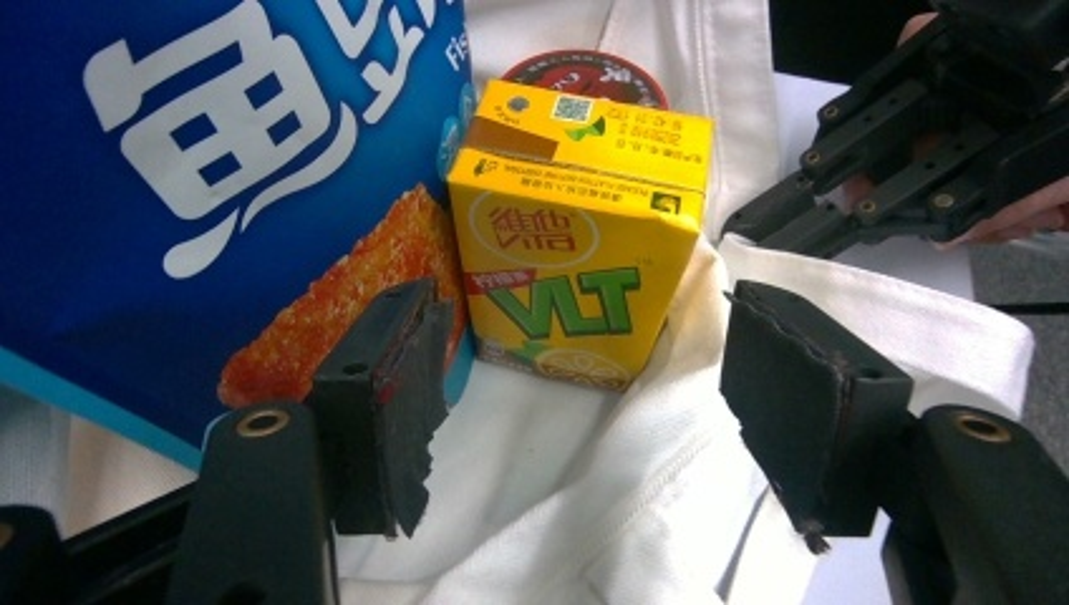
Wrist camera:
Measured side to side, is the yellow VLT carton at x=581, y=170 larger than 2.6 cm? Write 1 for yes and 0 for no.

1

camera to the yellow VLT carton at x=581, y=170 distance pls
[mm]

136 mm

